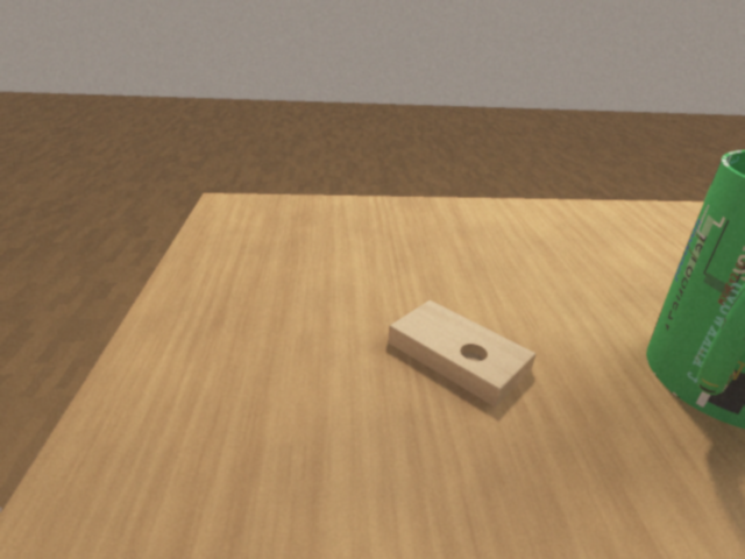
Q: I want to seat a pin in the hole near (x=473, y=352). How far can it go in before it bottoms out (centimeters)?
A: 0.6
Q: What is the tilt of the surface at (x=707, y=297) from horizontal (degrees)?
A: 89
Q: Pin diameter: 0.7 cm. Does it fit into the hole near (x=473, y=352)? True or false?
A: True
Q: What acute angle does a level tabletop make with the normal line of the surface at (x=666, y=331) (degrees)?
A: 2
